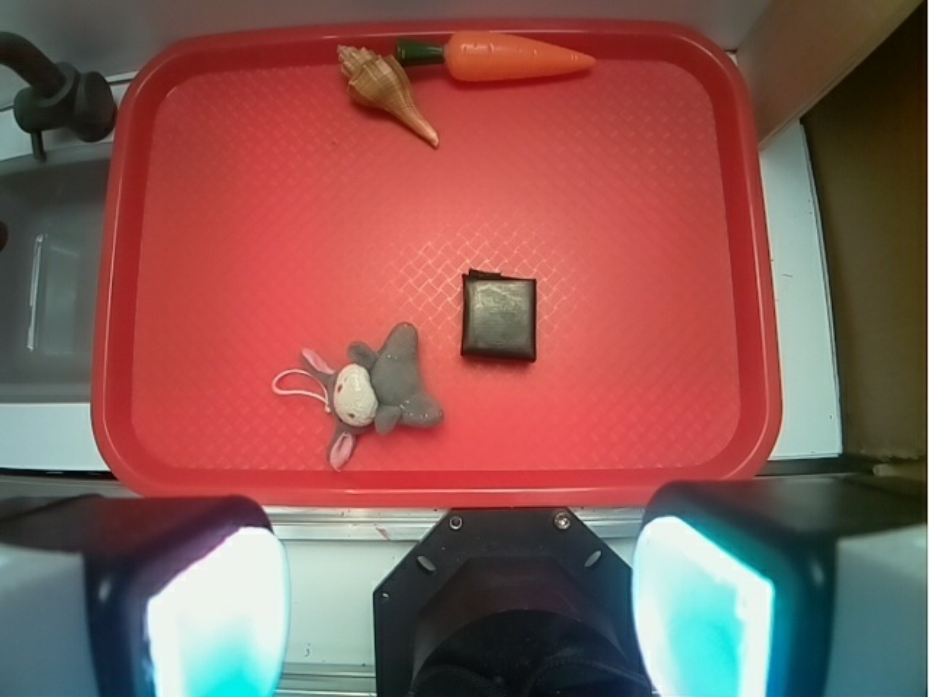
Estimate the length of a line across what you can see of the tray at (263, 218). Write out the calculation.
Physical span: about 41.6 cm
Edges: (102, 262), (768, 262)
Span in pixels = 768 - 102 = 666 px
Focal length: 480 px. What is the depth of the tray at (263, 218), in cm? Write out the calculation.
Distance from the camera = focal length * physical span / span in pixels = 480 * 41.6 / 666 = 30.0 cm
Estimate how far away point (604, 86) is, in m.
0.303
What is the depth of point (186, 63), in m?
0.315
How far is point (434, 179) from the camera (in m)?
0.303
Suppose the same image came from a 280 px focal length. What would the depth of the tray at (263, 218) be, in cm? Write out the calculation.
Distance from the camera = focal length * physical span / span in pixels = 280 * 41.6 / 666 = 17.5 cm
